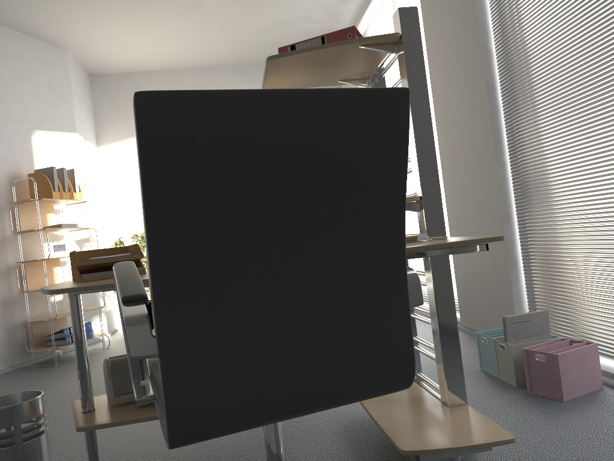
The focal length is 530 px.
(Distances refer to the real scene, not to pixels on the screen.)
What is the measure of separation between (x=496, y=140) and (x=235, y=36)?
351 cm

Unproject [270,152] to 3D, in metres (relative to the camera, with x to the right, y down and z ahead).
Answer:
(-0.06, -0.13, 0.89)

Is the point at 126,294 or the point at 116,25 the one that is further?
the point at 116,25

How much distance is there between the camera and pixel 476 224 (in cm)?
341

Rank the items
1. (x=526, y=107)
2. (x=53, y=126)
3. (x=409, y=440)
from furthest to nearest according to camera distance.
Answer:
(x=53, y=126)
(x=526, y=107)
(x=409, y=440)

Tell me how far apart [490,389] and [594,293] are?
0.65 meters

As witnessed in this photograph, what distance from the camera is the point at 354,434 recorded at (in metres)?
2.09

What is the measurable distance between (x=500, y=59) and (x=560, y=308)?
55.3 inches

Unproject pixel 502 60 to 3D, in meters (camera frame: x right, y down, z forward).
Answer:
(1.10, -0.96, 2.99)

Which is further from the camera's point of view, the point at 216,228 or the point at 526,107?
the point at 526,107

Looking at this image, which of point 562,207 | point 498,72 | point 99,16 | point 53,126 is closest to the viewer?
point 562,207

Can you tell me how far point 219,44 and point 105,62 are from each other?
130 centimetres

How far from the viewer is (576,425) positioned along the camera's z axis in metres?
1.92

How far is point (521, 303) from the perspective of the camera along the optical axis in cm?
306

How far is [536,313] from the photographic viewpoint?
8.14 feet

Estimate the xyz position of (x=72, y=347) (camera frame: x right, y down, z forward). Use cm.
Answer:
(-222, 111, 505)

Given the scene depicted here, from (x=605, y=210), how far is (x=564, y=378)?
0.74m

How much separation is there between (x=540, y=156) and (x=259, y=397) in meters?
2.32

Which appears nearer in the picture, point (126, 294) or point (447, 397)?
point (126, 294)

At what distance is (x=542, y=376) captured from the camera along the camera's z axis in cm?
225

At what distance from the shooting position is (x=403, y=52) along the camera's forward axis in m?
1.89

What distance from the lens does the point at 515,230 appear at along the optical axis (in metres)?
3.07

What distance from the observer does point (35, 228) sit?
4.73 metres
